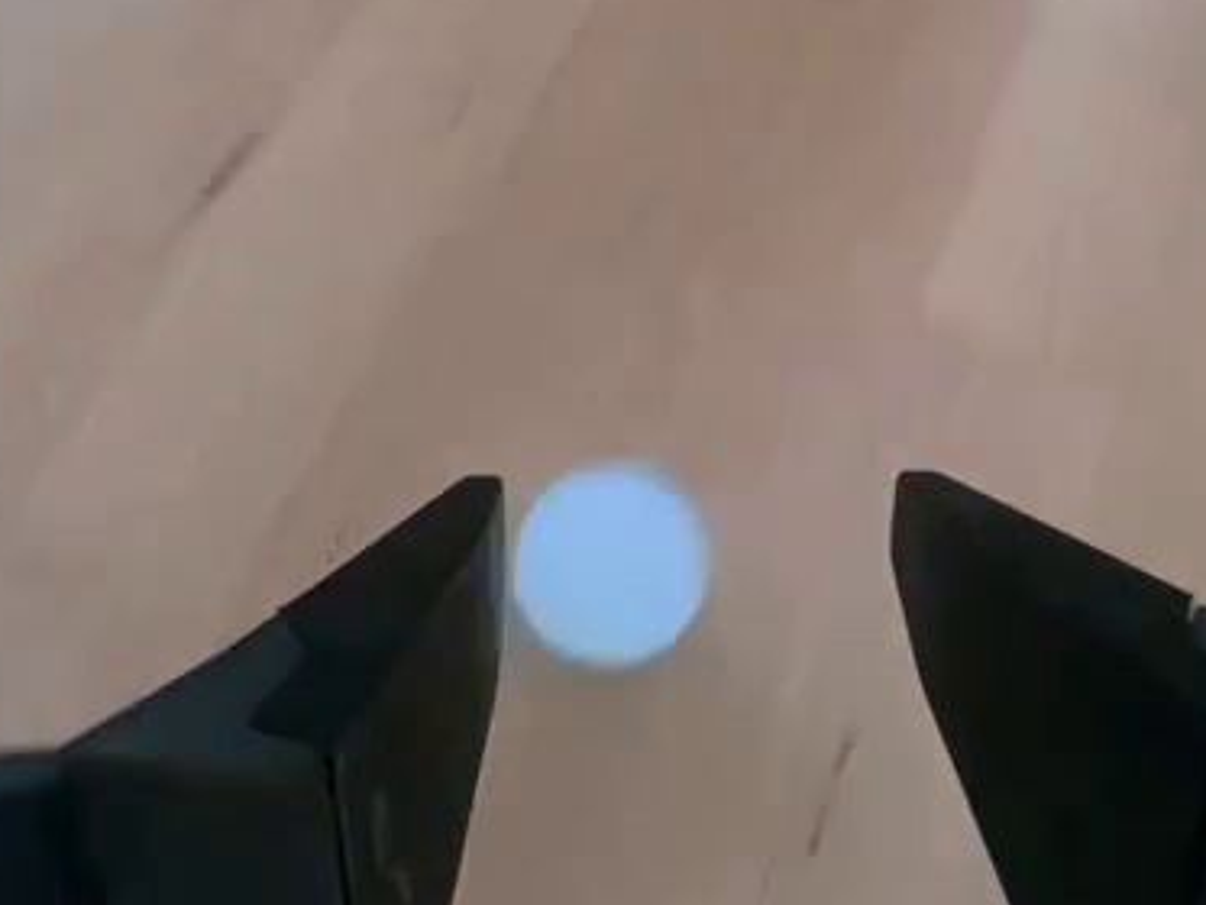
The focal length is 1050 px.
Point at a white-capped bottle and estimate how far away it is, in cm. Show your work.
Position in the image: (609, 564)
Endpoints: (609, 463), (609, 670)
Span in pixels = 670 - 463 = 207 px
Physical span ≈ 2.8 cm
Distance = focal length · physical span / span in pixels = 1050 · 2.8 / 207 = 14.2 cm
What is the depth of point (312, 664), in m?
0.067
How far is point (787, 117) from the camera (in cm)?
23.7
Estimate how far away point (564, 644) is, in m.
0.140
